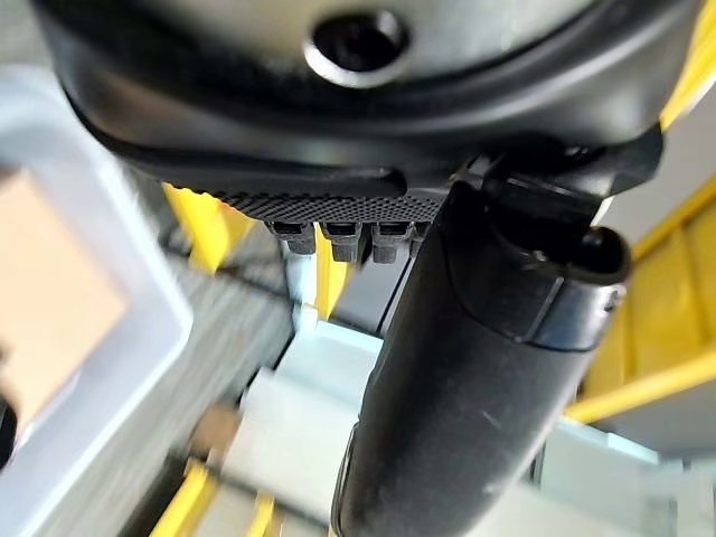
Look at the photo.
<question>Work out how far the spot at (450, 266) is from the camera's viewpoint.
(a) 34mm
(b) 65mm</question>
<answer>(b)</answer>
<question>The spot at (250, 189) is how far from the camera?
(a) 36mm
(b) 65mm</question>
<answer>(b)</answer>
<question>Nearer to camera: the spot at (229, 188), or the spot at (521, 52)?
(a) the spot at (521, 52)
(b) the spot at (229, 188)</question>
<answer>(a)</answer>
<question>How far is the spot at (363, 69) away from the spot at (521, 52)?
(a) 21mm
(b) 73mm
(c) 39mm</question>
<answer>(a)</answer>
